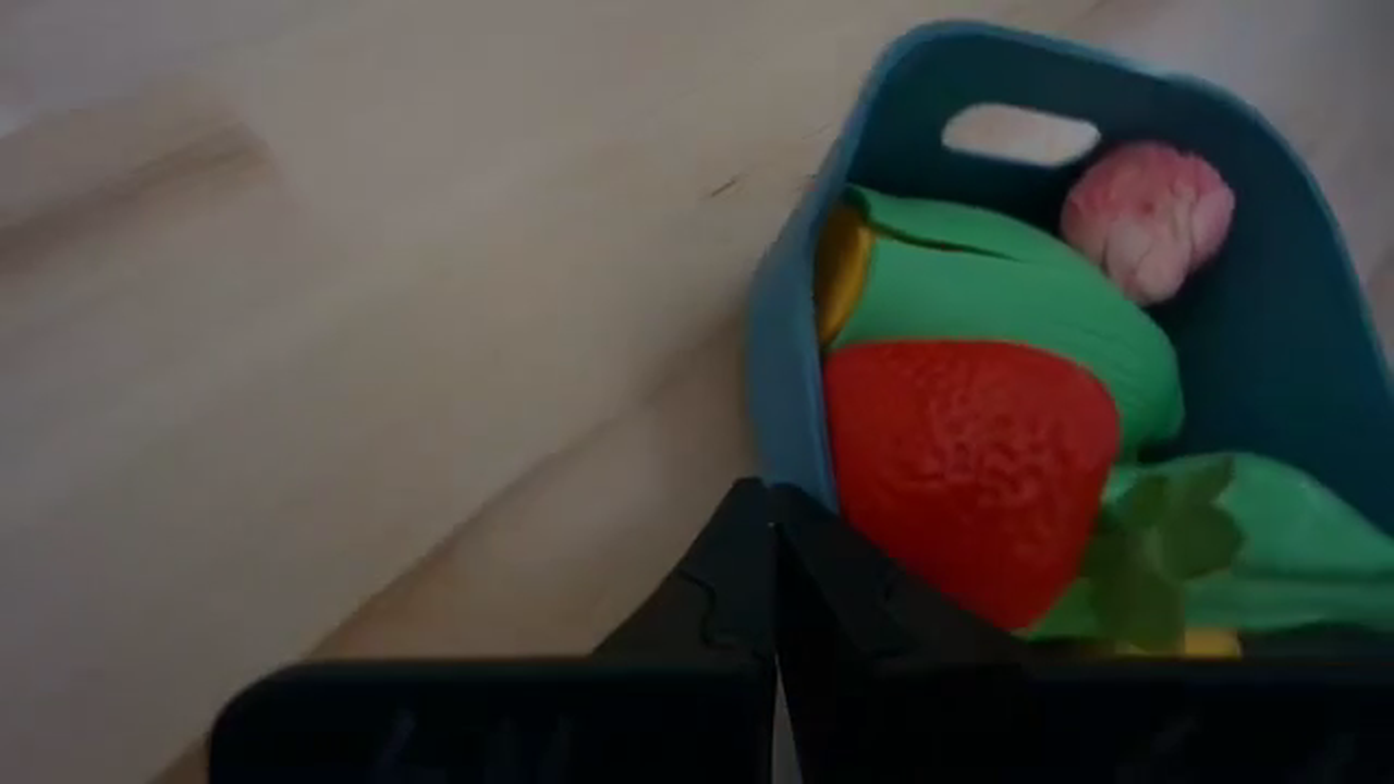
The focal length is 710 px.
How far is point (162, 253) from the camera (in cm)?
11.6
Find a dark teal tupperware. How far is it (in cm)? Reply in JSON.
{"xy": [1266, 323], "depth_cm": 14.1}
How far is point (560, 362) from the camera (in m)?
0.14
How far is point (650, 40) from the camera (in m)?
0.17
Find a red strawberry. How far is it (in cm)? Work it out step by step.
Location: (970, 421)
Edges: (828, 425), (1095, 513)
Size in pixels = sqrt((1095 - 828)**2 + (513 - 425)**2) = 281 px
Real size ~ 4.4 cm
Depth = focal length * real size / size in pixels = 710 * 4.4 / 281 = 11.1 cm
